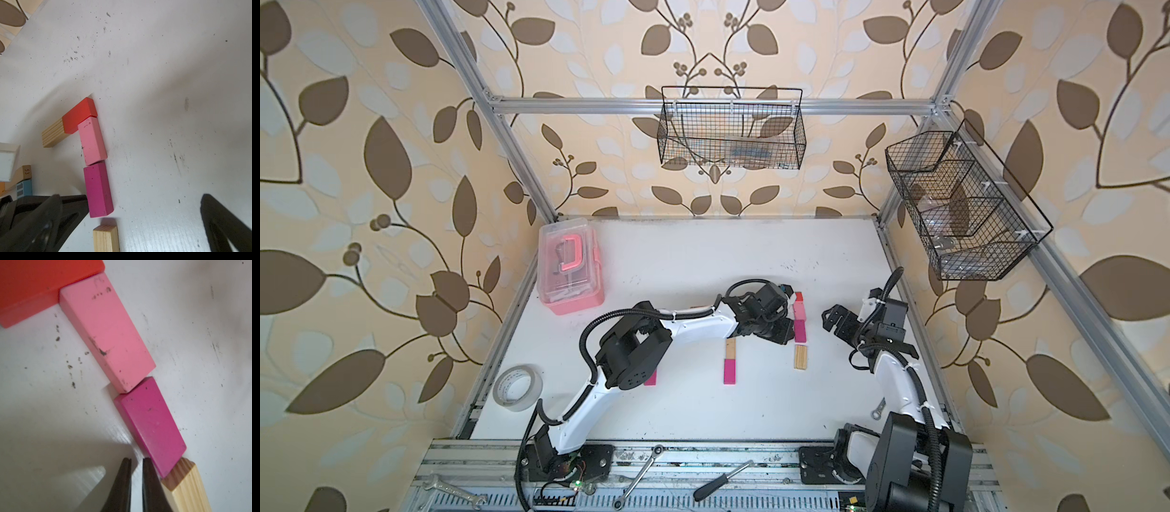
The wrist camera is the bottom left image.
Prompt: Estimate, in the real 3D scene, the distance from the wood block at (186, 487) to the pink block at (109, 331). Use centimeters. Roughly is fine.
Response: 12 centimeters.

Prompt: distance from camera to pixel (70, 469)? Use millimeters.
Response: 83 millimeters.

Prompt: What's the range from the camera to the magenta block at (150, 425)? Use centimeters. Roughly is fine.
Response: 9 centimeters.

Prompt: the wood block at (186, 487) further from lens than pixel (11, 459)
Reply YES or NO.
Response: YES.

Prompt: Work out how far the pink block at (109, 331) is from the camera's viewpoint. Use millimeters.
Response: 83 millimeters.

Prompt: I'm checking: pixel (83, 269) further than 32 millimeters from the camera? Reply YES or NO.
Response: YES.

